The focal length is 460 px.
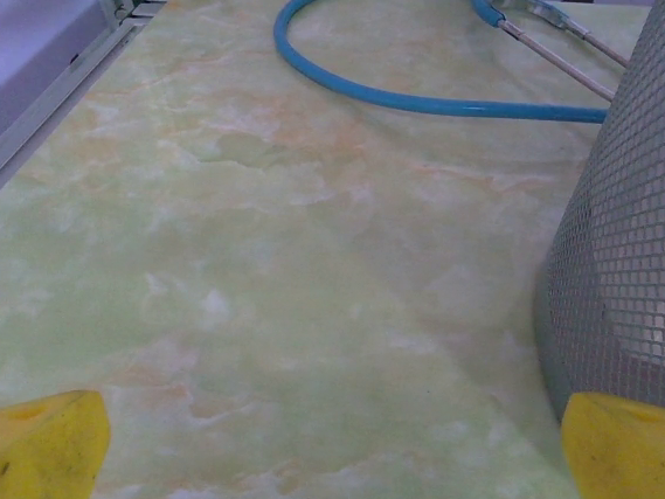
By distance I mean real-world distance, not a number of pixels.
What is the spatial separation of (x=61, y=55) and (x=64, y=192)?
0.679ft

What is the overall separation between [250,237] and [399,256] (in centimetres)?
6.7

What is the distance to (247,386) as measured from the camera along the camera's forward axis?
0.542 ft

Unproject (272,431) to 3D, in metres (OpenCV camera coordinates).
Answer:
(-0.020, 0.061, 0.155)

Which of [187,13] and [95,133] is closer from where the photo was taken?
[95,133]

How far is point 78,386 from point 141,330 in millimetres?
29

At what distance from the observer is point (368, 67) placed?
302mm

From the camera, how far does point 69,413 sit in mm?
80

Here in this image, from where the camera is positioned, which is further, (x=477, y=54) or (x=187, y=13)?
(x=187, y=13)

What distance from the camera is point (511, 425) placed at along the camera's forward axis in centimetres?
15.5

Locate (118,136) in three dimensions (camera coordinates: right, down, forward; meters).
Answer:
(-0.122, -0.065, 0.258)

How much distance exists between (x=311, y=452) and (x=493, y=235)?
4.85 inches

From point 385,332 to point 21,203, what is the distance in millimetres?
190

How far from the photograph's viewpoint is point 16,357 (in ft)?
0.568

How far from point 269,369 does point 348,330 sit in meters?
0.034

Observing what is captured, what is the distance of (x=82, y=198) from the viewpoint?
22.7 cm

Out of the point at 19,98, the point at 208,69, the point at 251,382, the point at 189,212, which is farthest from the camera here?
the point at 19,98

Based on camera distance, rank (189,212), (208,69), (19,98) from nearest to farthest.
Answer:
(189,212) → (208,69) → (19,98)

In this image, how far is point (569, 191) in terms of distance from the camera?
0.227 meters

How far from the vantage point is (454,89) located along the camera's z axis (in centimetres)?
28.5

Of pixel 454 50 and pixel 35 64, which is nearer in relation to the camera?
pixel 454 50

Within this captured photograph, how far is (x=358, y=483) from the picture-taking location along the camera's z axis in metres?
0.144

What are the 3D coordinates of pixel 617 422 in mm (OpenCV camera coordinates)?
(50, 30, 80)
